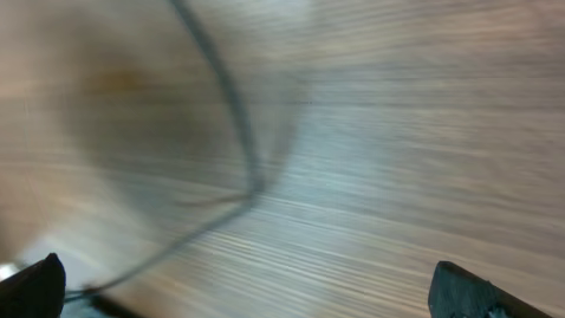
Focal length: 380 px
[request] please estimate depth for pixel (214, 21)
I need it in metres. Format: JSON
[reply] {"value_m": 0.183}
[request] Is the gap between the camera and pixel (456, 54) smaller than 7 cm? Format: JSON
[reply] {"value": false}
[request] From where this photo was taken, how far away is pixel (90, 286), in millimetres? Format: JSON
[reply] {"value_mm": 580}
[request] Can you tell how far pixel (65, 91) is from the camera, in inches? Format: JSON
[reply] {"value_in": 11.5}
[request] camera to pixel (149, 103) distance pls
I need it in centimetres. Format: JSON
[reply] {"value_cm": 24.6}
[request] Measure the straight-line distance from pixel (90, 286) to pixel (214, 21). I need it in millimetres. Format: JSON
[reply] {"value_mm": 547}
